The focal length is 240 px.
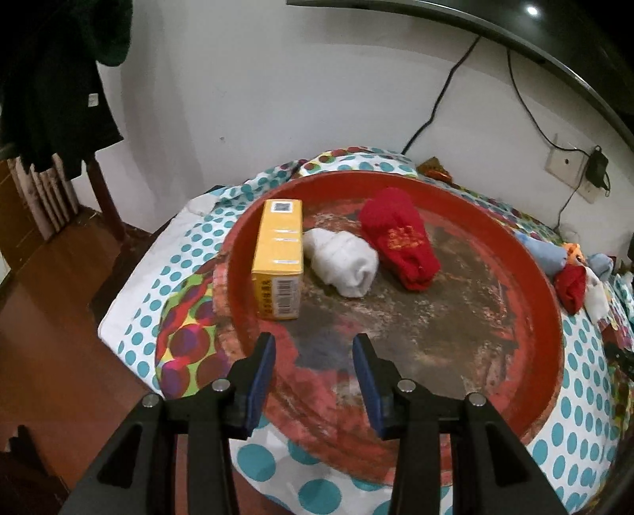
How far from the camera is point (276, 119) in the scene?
457mm

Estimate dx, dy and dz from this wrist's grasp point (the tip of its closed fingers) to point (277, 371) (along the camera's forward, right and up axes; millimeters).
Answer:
(21, -23, -30)

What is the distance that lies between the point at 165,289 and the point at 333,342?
347 mm

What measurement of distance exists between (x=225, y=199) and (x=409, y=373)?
533mm

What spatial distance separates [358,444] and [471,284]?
7.49 inches

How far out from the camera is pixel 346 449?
114mm

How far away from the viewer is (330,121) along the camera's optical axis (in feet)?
1.38

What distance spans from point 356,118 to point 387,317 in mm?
398

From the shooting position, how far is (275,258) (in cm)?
15.1

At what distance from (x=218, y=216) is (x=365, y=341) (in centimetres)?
51.1

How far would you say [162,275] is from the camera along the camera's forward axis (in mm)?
400

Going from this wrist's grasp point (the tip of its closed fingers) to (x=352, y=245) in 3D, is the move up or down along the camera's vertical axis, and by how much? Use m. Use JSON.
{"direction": "up", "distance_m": 0.057}

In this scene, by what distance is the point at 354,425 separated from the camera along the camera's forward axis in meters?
0.13

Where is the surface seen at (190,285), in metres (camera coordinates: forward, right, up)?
(0.219, -0.121, -0.012)

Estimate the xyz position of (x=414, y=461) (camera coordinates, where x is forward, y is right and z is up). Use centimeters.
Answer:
(4.4, 2.6, -4.8)

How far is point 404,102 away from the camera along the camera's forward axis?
337mm

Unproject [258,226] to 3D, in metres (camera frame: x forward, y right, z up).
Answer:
(0.222, -0.050, 0.044)

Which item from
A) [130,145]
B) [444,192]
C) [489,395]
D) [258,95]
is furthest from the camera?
[130,145]

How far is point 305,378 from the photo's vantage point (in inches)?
5.88

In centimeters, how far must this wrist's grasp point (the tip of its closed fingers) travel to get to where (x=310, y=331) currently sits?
4.5

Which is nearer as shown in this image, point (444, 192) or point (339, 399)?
point (339, 399)

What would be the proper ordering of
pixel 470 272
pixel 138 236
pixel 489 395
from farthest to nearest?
pixel 138 236
pixel 470 272
pixel 489 395

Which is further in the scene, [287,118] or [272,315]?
[287,118]

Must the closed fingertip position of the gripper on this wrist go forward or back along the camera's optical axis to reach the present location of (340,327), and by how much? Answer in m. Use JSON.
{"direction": "forward", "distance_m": 0.048}

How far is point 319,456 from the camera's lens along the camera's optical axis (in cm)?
8.6

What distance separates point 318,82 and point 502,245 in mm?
428

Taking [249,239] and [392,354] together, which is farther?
[249,239]
